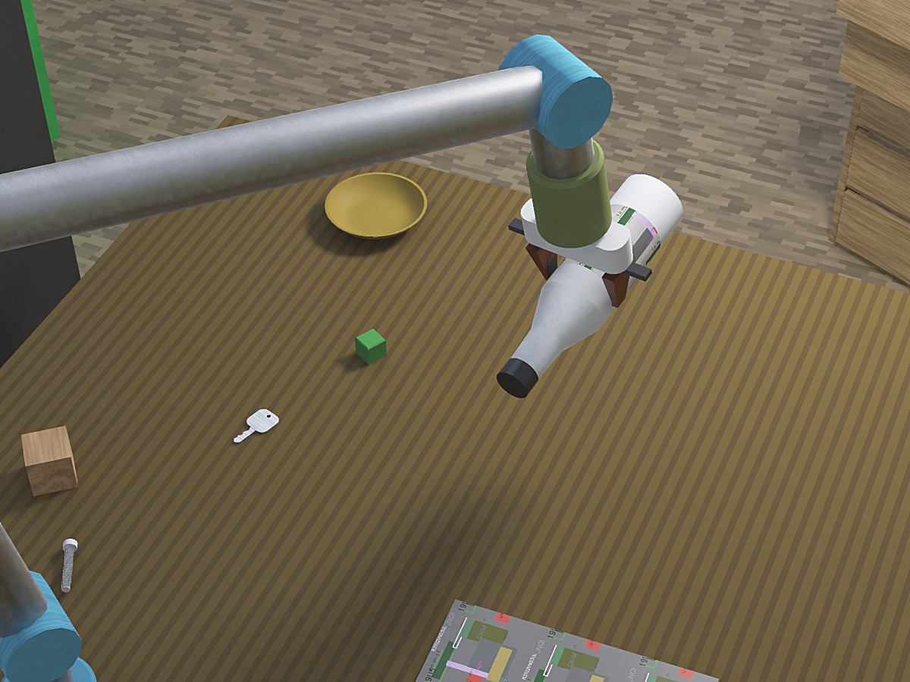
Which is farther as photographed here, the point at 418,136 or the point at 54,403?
the point at 54,403

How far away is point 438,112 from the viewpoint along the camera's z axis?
120.1 centimetres

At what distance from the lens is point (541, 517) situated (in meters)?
1.533

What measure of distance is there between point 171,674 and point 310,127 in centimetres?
51.3

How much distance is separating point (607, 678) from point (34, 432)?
0.569 m

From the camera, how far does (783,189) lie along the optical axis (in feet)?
10.541

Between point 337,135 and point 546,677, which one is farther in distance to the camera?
point 546,677

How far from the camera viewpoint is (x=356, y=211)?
6.053 feet

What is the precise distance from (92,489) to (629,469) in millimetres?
493

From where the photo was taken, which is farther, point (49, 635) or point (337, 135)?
point (49, 635)

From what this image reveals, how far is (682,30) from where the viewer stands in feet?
11.833

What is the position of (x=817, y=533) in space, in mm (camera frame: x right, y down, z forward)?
(322, 171, 1515)

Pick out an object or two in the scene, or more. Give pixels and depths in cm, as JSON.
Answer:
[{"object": "cube", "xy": [370, 346], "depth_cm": 166.5}, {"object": "bolt", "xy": [67, 568], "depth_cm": 148.4}]

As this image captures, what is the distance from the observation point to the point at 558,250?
1403 millimetres

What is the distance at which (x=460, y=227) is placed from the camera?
1.829 metres

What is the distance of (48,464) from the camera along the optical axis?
153.7cm

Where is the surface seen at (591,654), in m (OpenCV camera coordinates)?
(0.112, 0.259, 1.410)

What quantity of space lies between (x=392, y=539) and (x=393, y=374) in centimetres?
20.9
